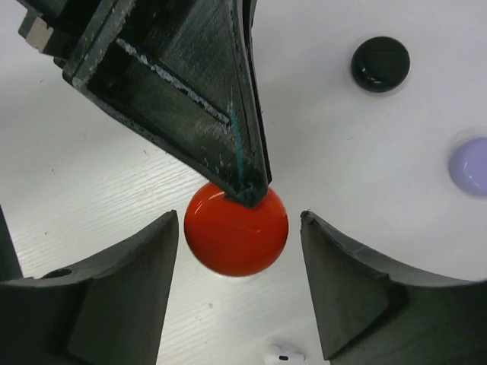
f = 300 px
<question>Sideways move to line up with the lilac disc at (469, 159), please. (Unit: centimeters) No need to be exact.</question>
<answer>right 19cm</answer>
<question>Does the red disc at (236, 239) lie closer than 0.96cm to the tips of the claw?</question>
<answer>no</answer>
<question>How far must I push the gripper forward so the fingertips line up with the lilac disc at (469, 159) in centimeters? No need to be exact.</question>
<answer>8cm</answer>
